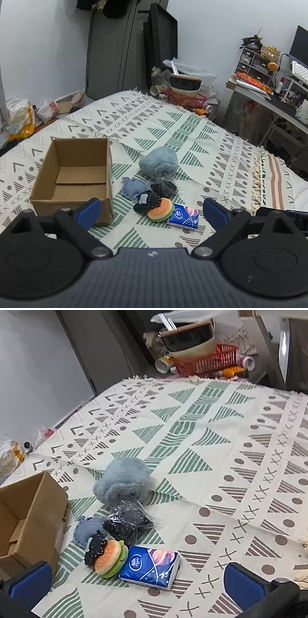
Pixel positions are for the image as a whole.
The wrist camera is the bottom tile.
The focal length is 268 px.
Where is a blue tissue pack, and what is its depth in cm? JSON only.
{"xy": [151, 566], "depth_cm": 35.8}
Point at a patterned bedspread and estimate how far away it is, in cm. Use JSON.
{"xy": [237, 449], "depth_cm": 48.0}
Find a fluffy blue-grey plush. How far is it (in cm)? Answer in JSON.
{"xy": [124, 481], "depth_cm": 42.4}
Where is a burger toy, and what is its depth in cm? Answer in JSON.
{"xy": [110, 558], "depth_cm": 36.6}
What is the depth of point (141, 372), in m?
0.953
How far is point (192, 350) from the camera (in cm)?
68.5
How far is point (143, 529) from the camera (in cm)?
42.9
